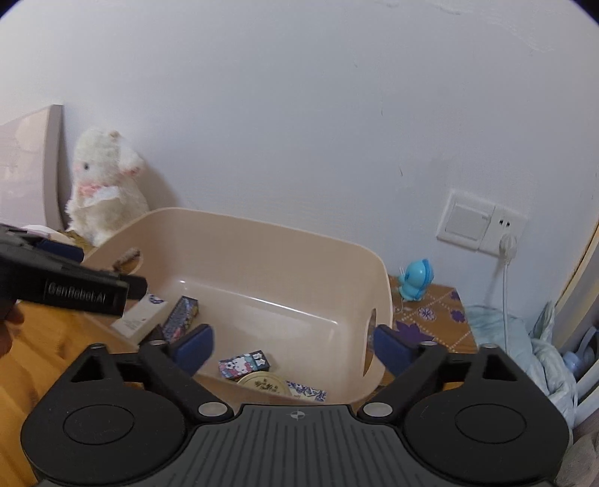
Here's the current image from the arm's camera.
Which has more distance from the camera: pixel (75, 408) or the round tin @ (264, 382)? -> The round tin @ (264, 382).
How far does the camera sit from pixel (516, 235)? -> Around 38.6 centimetres.
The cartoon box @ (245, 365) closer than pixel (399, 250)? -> Yes.
